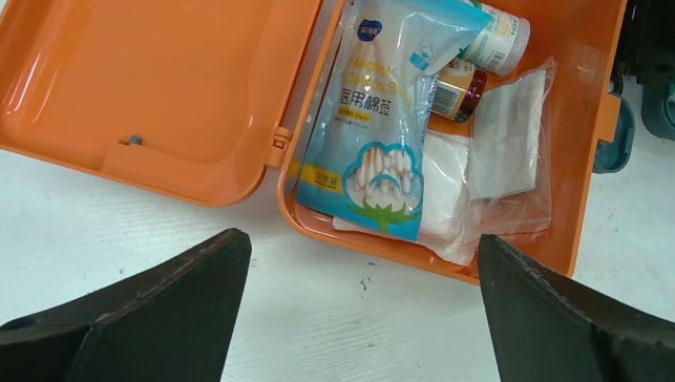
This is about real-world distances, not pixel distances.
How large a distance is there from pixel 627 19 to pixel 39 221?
41.1 cm

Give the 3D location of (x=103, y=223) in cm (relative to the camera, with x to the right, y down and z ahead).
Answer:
(-15.9, 2.2, 32.2)

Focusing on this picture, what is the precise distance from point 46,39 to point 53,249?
0.453 ft

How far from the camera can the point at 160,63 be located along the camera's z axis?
25.3 centimetres

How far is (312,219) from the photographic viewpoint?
0.332 metres

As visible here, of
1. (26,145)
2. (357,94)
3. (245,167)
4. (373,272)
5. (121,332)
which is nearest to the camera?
(121,332)

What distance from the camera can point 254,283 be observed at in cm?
32.7

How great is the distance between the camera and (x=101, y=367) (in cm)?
7.6

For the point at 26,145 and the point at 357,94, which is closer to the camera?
the point at 26,145

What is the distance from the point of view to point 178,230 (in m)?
0.326

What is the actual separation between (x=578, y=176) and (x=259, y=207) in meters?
0.212

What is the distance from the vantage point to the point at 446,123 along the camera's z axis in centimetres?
35.0

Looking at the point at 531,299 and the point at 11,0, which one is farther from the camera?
the point at 11,0

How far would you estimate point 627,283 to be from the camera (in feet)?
1.167

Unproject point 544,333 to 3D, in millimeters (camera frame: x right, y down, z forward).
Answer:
(41, 28, 86)

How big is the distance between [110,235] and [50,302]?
5.6cm

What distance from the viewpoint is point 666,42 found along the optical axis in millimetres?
268

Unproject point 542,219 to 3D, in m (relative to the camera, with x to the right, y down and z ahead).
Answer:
(0.119, 0.017, 0.254)

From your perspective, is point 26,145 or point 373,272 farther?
point 373,272

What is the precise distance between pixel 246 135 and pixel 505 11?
0.740 ft

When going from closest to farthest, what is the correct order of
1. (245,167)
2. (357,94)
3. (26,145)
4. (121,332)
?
(121,332) → (245,167) → (26,145) → (357,94)

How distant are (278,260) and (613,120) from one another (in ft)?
0.763

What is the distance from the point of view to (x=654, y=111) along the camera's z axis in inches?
14.27
